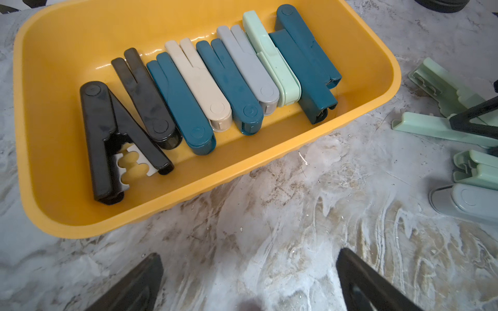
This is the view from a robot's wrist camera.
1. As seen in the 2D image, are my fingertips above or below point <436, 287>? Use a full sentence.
In the 2D image, the fingertips are above point <436, 287>.
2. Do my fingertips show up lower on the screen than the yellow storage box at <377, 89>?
Yes.
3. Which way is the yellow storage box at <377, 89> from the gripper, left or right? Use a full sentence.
Aligning the TCP with the yellow storage box at <377, 89> requires a shift to the right.
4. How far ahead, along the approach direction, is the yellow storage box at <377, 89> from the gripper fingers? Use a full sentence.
Looking down the gripper's axis, the fingertips are behind the yellow storage box at <377, 89> by 0.14 m.
